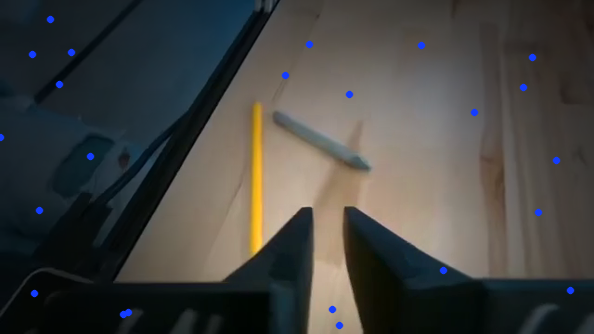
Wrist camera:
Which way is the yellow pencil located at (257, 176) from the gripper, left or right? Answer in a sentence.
To center on the yellow pencil located at (257, 176), the arm must translate left.
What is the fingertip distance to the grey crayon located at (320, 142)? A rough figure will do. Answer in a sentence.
Right now, the grey crayon located at (320, 142) is 12 cm from the gripper tips.
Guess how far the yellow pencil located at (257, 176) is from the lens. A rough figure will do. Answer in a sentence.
The camera depth at the yellow pencil located at (257, 176) is 21 cm.
